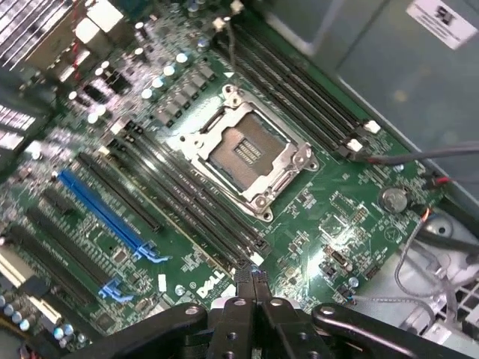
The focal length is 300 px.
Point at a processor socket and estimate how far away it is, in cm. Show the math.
Location: (245, 149)
Endpoints: (210, 119), (285, 185)
Size in pixels = √((285 - 210)² + (185 - 119)²) = 100 px
Real size ≈ 8.1 cm
Distance = focal length × real size / size in pixels = 300 × 8.1 / 100 = 24.3 cm
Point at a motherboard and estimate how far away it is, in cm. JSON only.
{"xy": [188, 164], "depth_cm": 24.3}
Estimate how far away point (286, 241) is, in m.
0.240
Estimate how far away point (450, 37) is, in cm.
14.0
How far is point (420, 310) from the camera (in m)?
0.248
